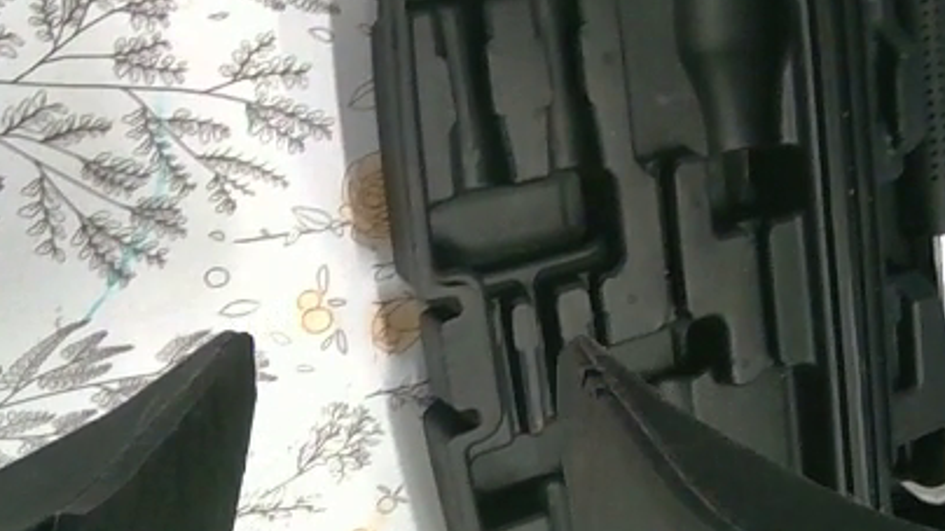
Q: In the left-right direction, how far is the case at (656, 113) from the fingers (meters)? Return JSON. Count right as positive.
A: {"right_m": 0.075}
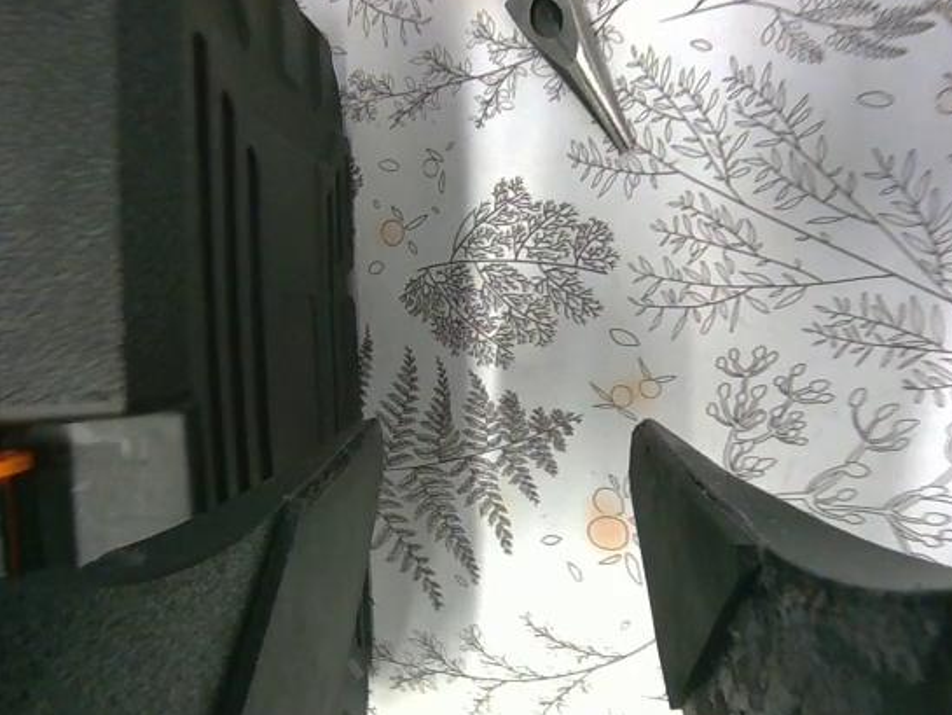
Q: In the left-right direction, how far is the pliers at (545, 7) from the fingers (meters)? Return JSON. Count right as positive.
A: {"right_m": 0.011}
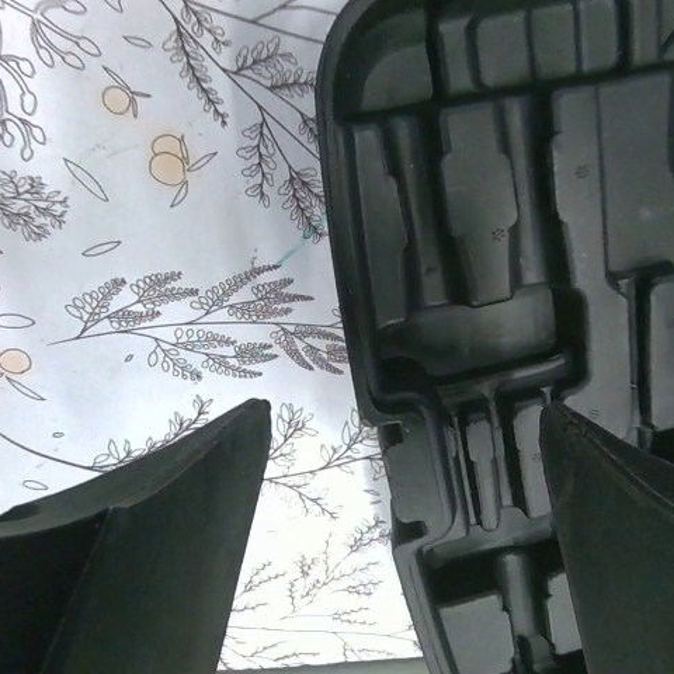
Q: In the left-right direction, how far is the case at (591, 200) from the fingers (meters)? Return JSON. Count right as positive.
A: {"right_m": 0.052}
